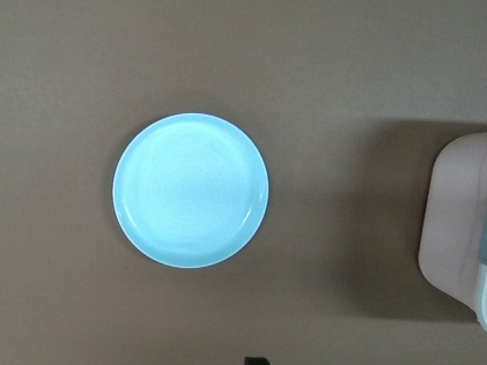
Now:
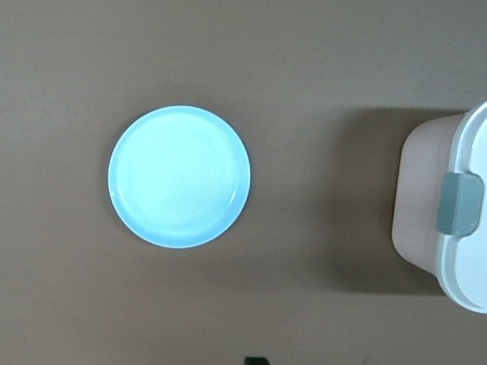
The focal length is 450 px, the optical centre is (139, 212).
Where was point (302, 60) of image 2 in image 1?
[328, 66]
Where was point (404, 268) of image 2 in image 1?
[430, 293]
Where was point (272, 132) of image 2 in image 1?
[293, 143]
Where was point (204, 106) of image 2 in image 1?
[219, 114]
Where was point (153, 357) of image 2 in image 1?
out of view
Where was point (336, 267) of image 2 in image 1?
[356, 291]
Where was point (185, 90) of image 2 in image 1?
[199, 95]
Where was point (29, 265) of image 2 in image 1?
[24, 281]
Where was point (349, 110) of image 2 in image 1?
[378, 121]
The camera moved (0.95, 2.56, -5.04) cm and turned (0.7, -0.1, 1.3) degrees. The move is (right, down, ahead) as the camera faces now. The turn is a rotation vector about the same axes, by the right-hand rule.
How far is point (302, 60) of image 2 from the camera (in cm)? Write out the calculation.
Same point in image 1: (328, 66)
Lens distortion: small
Without the rotation = (328, 66) rotated by (-0.7, 0.1, -1.3) degrees = (325, 68)
Disparity in x = 325 - 302 = 23 px
Pixels from centre = 325 - 139 = 186 px
Depth = (focal length × move right - pixels from centre × move ahead) / disparity = (450 × 0.95 - 186 × (-5.04)) / 23 = (427.5 - (-937.44)) / 23 = 1364.94 / 23 = 59.3 cm
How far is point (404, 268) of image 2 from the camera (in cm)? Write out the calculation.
Same point in image 1: (430, 293)
Lens distortion: small
Without the rotation = (430, 293) rotated by (-0.7, 0.1, -1.3) degrees = (434, 292)
Disparity in x = 434 - 404 = 30 px
Pixels from centre = 434 - 139 = 295 px
Depth = (focal length × move right - pixels from centre × move ahead) / disparity = (450 × 0.95 - 295 × (-5.04)) / 30 = (427.5 - (-1486.8)) / 30 = 1914.3 / 30 = 63.8 cm
